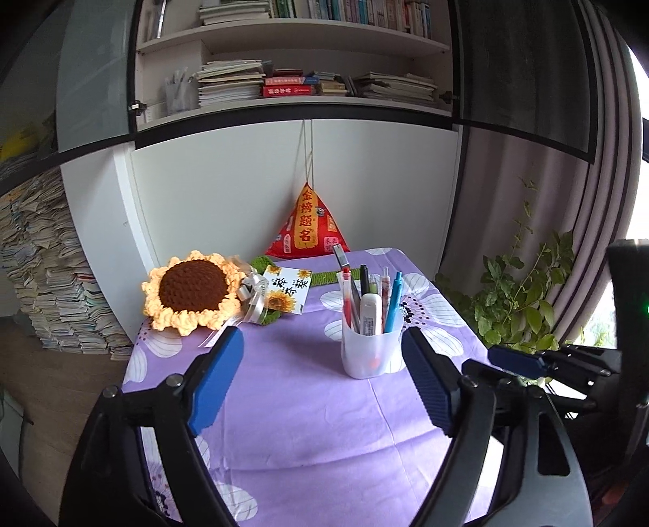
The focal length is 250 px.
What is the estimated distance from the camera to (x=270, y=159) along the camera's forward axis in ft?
2.02

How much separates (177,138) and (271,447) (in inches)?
27.50

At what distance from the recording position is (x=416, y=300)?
443mm

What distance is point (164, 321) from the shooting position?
0.32 metres

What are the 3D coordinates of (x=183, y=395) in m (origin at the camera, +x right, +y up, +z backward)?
(-0.050, -0.046, -0.068)

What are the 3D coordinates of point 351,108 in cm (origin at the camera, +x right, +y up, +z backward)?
(7.4, 44.5, -60.9)

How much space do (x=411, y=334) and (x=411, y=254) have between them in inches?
33.95

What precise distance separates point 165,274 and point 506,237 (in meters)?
0.95

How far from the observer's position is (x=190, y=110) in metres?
0.51

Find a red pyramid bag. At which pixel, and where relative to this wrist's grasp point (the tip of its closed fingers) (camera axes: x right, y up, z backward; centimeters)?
[308,225], offset (-4.1, 13.1, -47.6)

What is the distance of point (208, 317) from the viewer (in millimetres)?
352

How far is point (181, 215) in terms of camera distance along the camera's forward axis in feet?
2.03

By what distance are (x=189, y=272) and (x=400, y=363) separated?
0.36 meters

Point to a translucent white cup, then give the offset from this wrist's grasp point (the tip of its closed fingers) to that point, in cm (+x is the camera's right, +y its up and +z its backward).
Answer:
(371, 347), offset (5.2, -5.8, -13.7)

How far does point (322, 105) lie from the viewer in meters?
0.59

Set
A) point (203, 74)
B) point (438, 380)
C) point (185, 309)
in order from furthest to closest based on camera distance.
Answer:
point (203, 74) → point (185, 309) → point (438, 380)

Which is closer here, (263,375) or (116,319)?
(263,375)

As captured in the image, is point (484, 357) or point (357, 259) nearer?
point (484, 357)

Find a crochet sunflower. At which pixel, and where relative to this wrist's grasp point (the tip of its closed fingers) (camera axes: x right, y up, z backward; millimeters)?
(189, 294), offset (-220, -13, -226)

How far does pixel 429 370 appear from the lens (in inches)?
3.29

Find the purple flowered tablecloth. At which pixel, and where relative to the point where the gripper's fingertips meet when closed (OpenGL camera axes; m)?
(308, 410), offset (-0.021, -0.144, -0.139)
